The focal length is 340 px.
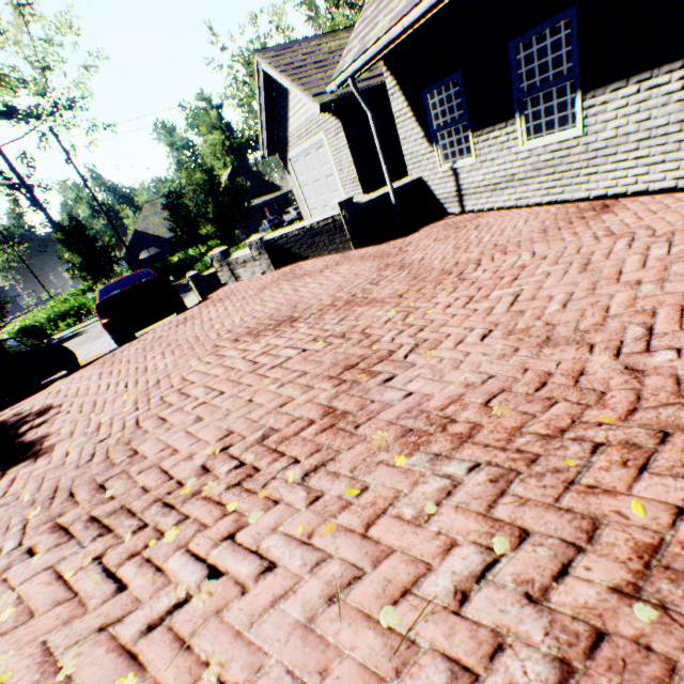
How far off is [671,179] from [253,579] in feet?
22.0

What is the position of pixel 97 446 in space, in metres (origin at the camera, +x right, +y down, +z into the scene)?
(-2.59, 1.11, 3.63)

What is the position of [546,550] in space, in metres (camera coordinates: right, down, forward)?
(0.92, 0.94, 1.54)

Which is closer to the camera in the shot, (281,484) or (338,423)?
(281,484)

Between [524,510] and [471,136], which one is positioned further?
[471,136]

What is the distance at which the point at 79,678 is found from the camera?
65.7 inches

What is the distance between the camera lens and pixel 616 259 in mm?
3684

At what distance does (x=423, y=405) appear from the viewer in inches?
103

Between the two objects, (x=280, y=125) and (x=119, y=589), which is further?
(x=280, y=125)

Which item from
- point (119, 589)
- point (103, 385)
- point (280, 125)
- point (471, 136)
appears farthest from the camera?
point (280, 125)

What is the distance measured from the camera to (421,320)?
387 cm

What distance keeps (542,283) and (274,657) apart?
3.91 m

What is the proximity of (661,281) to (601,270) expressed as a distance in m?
0.57

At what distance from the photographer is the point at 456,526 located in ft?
5.75

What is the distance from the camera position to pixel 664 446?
1792 mm

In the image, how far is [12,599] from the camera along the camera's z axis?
7.23 ft

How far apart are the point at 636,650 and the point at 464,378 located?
5.70ft

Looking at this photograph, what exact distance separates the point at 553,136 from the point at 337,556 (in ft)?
22.4

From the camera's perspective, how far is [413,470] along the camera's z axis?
2.13 metres

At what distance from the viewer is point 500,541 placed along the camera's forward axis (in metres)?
1.63

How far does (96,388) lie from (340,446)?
16.0 ft

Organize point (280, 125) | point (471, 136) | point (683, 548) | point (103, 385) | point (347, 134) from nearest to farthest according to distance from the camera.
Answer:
point (683, 548) → point (103, 385) → point (471, 136) → point (347, 134) → point (280, 125)

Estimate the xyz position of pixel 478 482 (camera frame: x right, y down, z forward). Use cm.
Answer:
(77, 79, 193)
